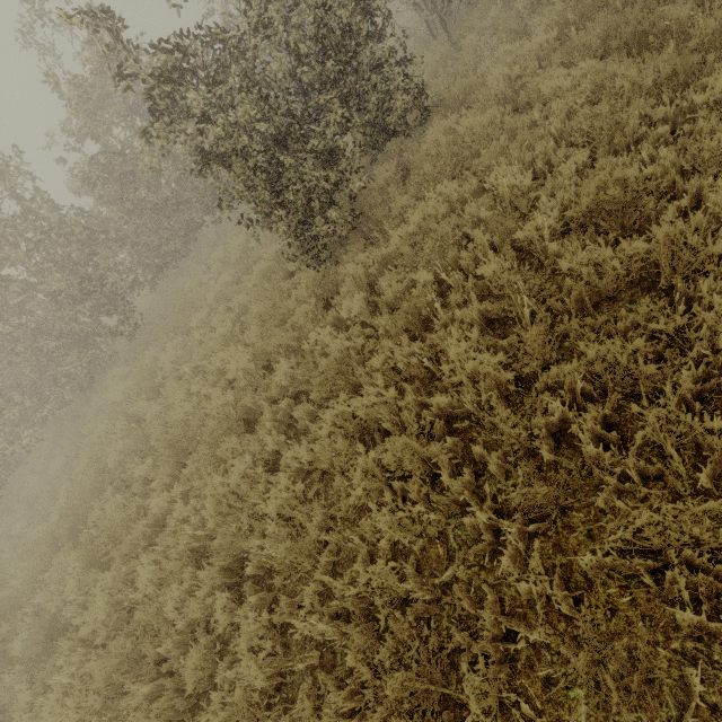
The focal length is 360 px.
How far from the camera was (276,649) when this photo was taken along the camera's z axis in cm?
356

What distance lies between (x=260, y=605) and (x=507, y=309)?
4.25m

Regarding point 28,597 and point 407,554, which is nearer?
point 407,554

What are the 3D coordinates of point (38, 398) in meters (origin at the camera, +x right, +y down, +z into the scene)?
(-10.20, 1.20, 11.43)

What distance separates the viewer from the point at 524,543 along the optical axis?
2914mm

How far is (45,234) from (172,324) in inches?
152

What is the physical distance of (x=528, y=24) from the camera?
777cm

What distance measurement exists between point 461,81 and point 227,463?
8.75 metres

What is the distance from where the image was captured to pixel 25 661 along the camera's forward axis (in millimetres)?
5934

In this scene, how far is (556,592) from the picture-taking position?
2.48 metres

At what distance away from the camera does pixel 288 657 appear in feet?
11.9

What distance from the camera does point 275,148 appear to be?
231 inches

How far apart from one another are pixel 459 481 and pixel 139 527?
5.56 meters

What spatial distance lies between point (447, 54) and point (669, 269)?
31.1 feet

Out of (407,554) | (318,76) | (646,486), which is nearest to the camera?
(646,486)

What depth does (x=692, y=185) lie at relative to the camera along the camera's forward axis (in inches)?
141

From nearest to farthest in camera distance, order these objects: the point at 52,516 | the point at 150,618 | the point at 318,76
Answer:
the point at 150,618 < the point at 318,76 < the point at 52,516

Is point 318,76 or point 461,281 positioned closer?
point 461,281

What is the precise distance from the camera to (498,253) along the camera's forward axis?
196 inches

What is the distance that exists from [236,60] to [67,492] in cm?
1014

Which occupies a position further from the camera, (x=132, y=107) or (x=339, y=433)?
(x=132, y=107)

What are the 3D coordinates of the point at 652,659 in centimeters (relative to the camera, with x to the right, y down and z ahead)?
(180, 185, 223)

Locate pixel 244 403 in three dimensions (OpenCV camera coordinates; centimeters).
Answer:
(-200, 73, 619)
